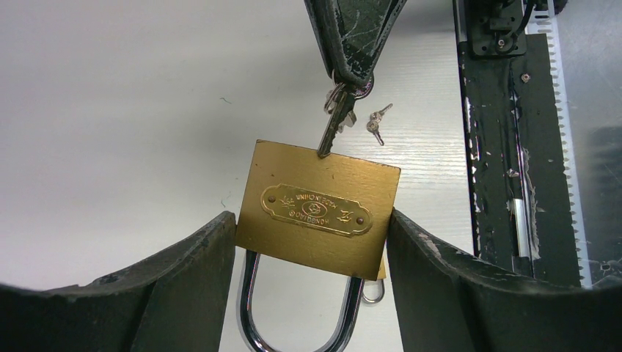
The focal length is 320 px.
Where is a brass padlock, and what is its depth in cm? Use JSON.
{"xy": [318, 201], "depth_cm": 13.5}
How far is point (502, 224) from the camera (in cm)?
38.2
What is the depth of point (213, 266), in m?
0.111
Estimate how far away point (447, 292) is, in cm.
8.0
